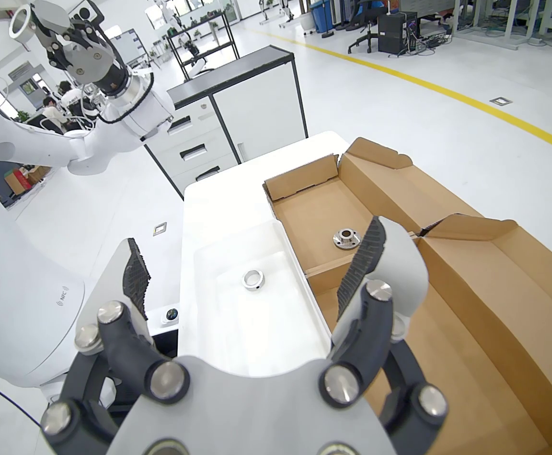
**What's the camera's distance to the point at (244, 121)? Round it.**
1.0 metres

**From where this photo was taken, how far away is the point at (419, 9)? Round it.**
2.9 metres

**Which is nearer to the camera, would you say: the point at (444, 178) or the point at (387, 262)?**
the point at (387, 262)

**Now find how far the point at (244, 121) is from the point at (387, 262). Round it.**
1.1 metres

**State how much farther from the camera the point at (459, 39) is than the point at (183, 408). Round it.**
2.8 metres

